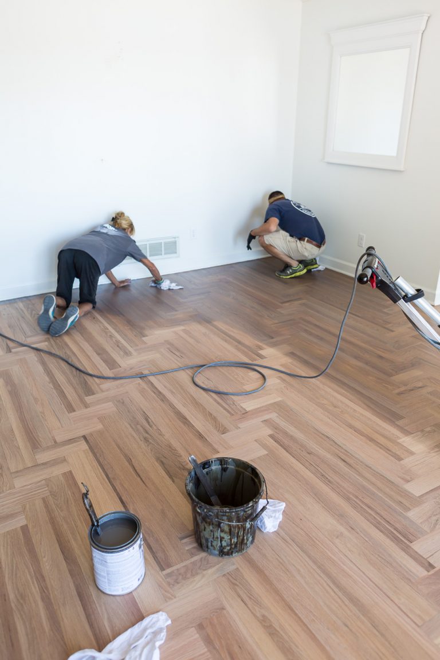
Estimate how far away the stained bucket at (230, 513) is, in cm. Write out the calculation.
Opposite edges: (222, 457), (222, 557)
Real size: about 35.5 cm
Size in pixels = 557 - 457 = 100 px
Focal length: about 490 px
Depth = focal length * real size / size in pixels = 490 * 35.5 / 100 = 173.9 cm
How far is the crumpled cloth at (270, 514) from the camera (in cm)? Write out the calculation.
Opposite edges: (270, 499), (270, 533)
Real size: about 12.7 cm
Size in pixels = 533 - 499 = 34 px
Depth = focal length * real size / size in pixels = 490 * 12.7 / 34 = 183.0 cm
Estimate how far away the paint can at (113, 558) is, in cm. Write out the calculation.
Opposite edges: (112, 511), (123, 595)
Real size: about 26.9 cm
Size in pixels = sqrt((123 - 112)^2 + (595 - 511)^2) = 85 px
Depth = focal length * real size / size in pixels = 490 * 26.9 / 85 = 155.1 cm
